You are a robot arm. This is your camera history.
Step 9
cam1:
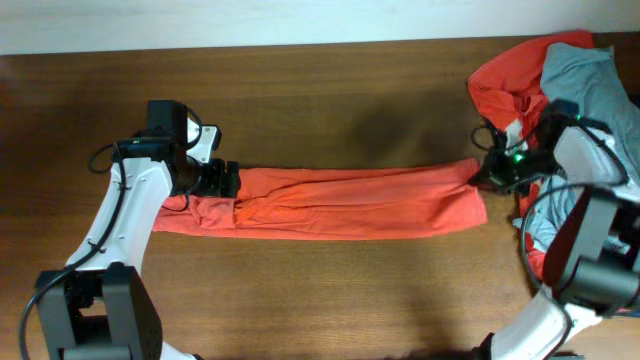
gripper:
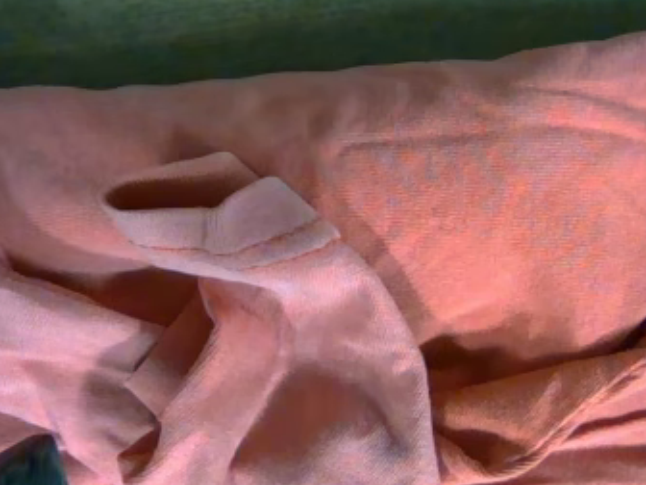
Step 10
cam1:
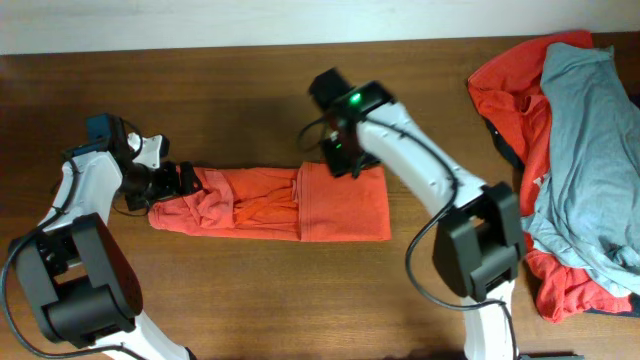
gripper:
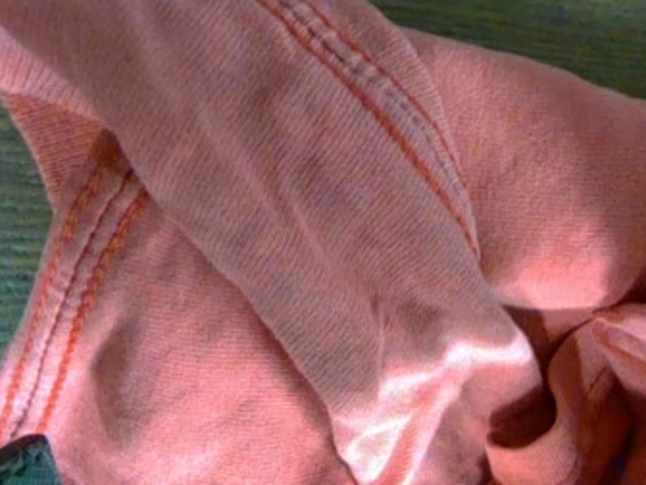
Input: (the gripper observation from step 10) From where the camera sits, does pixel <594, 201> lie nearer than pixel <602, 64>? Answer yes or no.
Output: Yes.
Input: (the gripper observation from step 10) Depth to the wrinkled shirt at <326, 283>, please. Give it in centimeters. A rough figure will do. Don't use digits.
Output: Nine centimetres.
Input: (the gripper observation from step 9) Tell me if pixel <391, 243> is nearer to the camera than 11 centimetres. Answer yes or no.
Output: No.
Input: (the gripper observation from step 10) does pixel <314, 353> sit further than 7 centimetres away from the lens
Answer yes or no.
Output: Yes.
